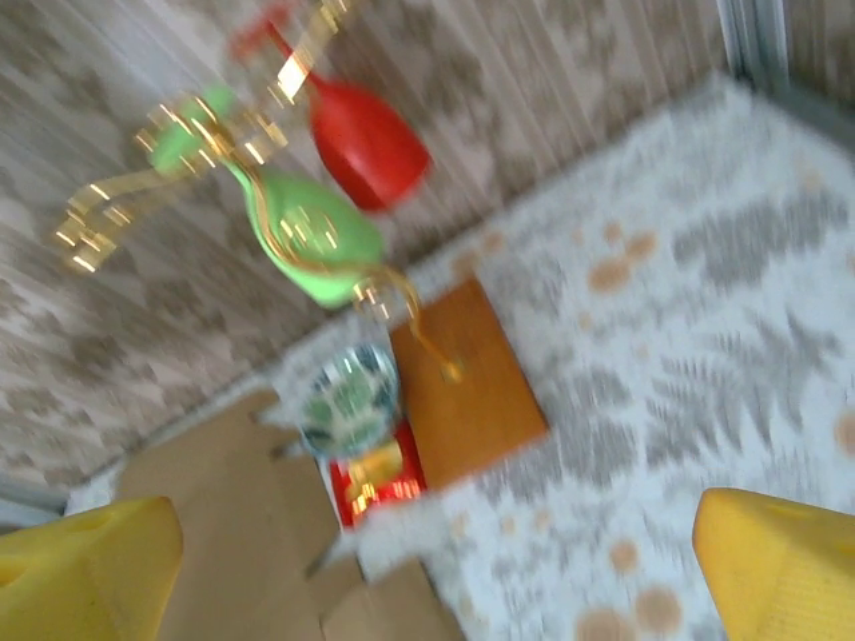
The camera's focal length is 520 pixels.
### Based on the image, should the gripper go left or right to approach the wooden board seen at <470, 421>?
right

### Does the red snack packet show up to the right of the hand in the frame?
No.

